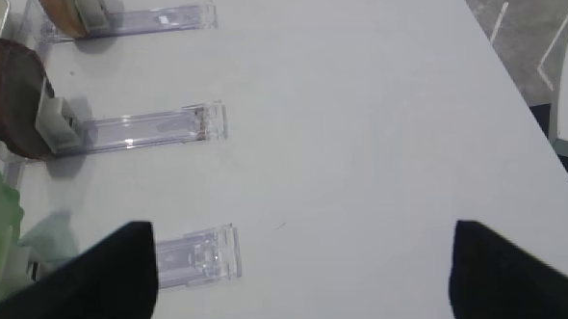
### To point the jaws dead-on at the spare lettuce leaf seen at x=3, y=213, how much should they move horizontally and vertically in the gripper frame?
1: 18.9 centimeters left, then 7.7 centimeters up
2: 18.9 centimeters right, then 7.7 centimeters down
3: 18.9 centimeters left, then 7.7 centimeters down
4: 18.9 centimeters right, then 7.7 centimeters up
3: 18.9 centimeters left, then 7.7 centimeters down

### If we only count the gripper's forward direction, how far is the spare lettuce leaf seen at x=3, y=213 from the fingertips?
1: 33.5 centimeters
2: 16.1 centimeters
2: 16.1 centimeters

